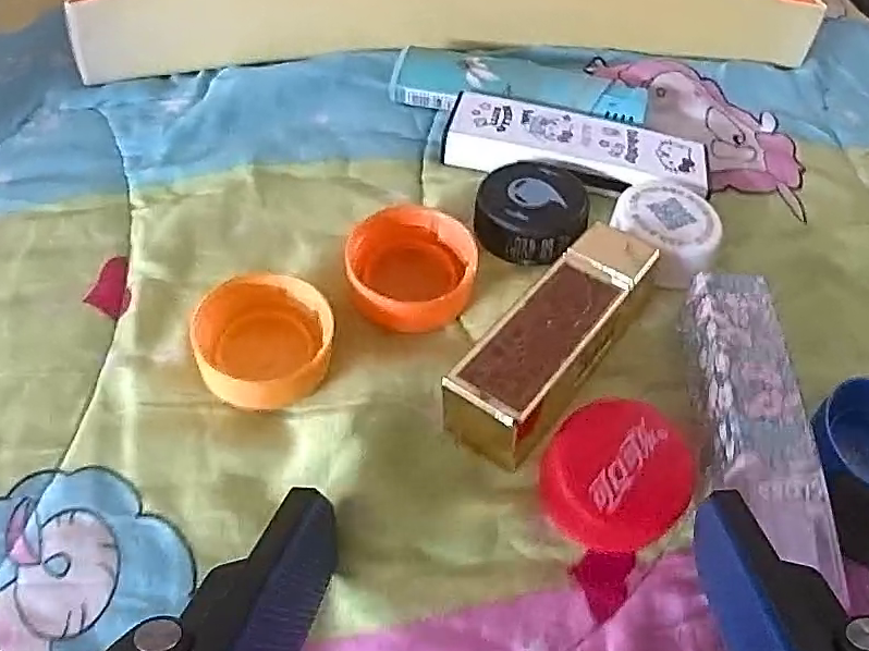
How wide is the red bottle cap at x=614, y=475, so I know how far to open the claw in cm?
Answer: 3.0
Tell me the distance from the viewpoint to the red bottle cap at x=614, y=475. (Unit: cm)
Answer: 12.3
